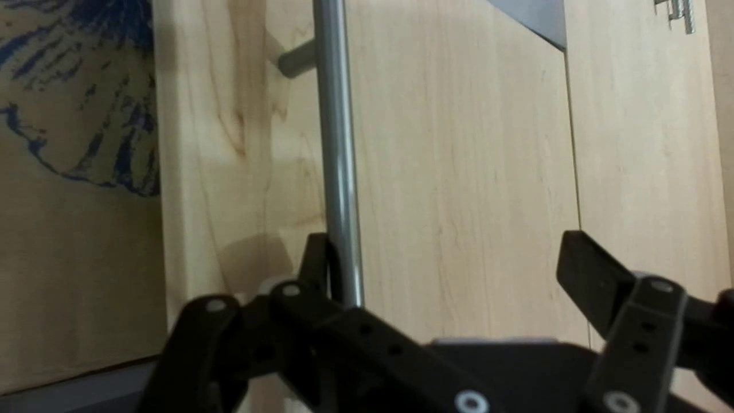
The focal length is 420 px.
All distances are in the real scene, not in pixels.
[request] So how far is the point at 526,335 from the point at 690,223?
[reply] Around 23.1 inches.
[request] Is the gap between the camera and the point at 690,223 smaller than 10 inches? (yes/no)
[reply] no
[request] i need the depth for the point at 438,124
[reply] Maybe 10.4 inches.
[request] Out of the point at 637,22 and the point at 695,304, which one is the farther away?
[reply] the point at 637,22
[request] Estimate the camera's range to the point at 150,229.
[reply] Maybe 6.8 inches.
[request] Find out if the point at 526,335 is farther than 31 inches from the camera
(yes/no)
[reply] no
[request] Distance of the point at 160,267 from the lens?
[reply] Its depth is about 6.8 inches.
